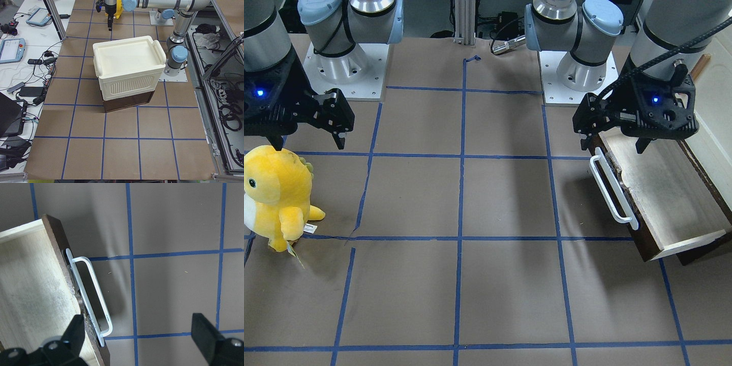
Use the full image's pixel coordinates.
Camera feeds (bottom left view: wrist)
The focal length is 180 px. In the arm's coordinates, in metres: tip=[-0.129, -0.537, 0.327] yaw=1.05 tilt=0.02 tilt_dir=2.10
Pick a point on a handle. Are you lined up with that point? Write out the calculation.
Handle: at (98, 291)
Going straight down, the gripper lands at: (130, 266)
Gap right in the image ≈ -0.063 m
Gap up in the image ≈ -0.027 m
Image right, in the arm's axes = (cos(yaw), sin(yaw)) = (cos(1.05), sin(1.05)) = (0.498, 0.867)
Image up, in the arm's axes = (-sin(yaw), cos(yaw)) = (-0.867, 0.498)
Move = gap right * image right + gap up * image up = -0.063 * (0.498, 0.867) + (-0.027) * (-0.867, 0.498) = (-0.008, -0.068) m
Target = tip + move = (-0.129, -0.537) + (-0.008, -0.068) = (-0.137, -0.605) m
Distance to move = sqrt((-0.008)^2 + (-0.068)^2) = 0.068 m
Lined up (within 0.02 m)? 0.068 >= 0.02, so no
